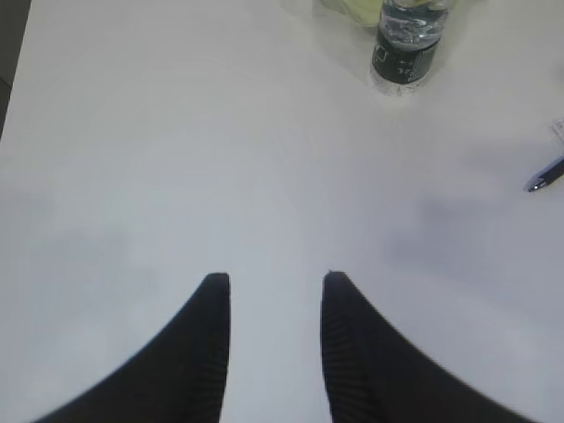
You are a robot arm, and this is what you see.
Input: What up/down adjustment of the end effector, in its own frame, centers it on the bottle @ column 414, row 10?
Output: 7.1cm up
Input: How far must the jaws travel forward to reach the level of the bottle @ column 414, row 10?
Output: 32.0cm
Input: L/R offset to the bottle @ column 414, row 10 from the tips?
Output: 12.0cm right
